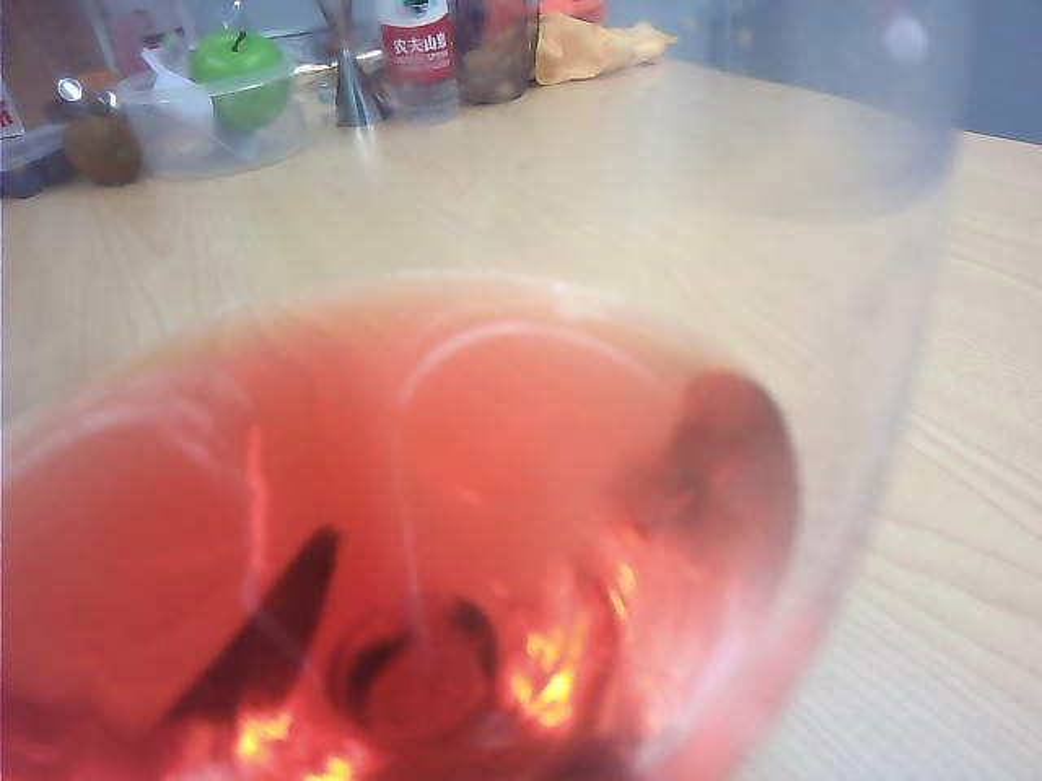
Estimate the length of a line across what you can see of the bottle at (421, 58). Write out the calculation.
Real size ≈ 6.6 cm
Edges: (386, 63), (454, 55)
Size in the image = √((454 − 386)² + (63 − 55)²) = 68 px
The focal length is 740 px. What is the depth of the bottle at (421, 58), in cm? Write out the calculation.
Distance from the camera = focal length × real size / size in the image = 740 × 6.6 / 68 = 71.8 cm
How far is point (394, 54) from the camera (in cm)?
70.0
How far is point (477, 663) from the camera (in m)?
0.209
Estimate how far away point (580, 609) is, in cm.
22.0
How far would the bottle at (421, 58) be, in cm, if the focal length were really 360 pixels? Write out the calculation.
Distance from the camera = focal length × real size / size in the image = 360 × 6.6 / 68 = 34.9 cm
